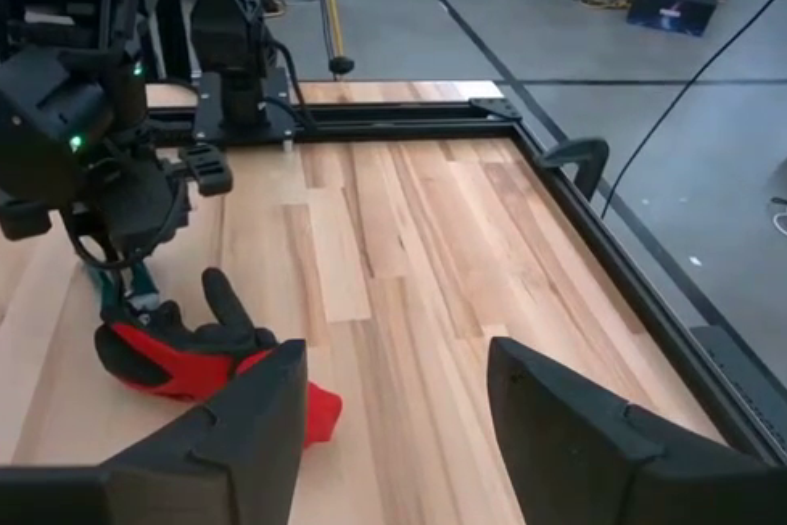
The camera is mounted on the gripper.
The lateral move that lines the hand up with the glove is 0.133 metres to the left.
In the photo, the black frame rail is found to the right of the gripper.
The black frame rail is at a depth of 0.393 metres.
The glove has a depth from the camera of 0.358 metres.
